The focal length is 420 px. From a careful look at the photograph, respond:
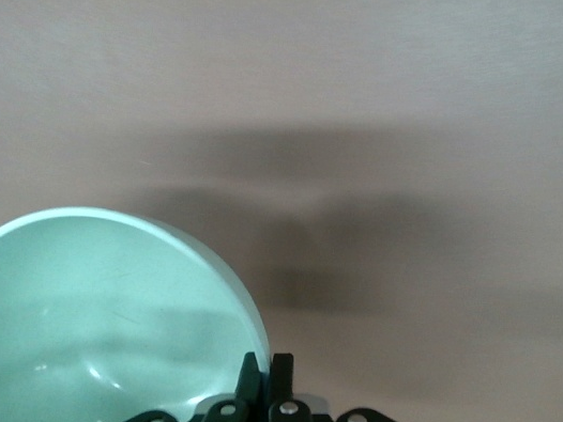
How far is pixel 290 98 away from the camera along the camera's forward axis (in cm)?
23.6

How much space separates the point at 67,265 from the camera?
0.17m

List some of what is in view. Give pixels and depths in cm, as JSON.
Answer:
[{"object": "bowl", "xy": [91, 317], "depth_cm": 18.5}]

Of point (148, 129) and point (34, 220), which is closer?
point (34, 220)

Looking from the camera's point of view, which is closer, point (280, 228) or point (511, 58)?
point (511, 58)

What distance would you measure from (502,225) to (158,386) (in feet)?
0.64

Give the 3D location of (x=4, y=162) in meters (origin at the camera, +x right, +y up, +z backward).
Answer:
(-0.197, 0.034, -0.301)

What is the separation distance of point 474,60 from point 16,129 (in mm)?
293

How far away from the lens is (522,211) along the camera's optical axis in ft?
0.72

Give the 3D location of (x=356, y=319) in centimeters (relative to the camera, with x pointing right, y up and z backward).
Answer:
(4.8, -7.0, -26.0)

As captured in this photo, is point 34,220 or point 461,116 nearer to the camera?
point 34,220

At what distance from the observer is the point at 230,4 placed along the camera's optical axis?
0.23 metres

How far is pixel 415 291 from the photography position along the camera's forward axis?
9.65 inches

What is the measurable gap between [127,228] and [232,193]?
97 mm

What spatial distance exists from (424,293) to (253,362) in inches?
5.31

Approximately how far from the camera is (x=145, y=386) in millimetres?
192

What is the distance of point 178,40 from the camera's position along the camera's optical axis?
24.4 cm

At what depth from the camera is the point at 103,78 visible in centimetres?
26.3
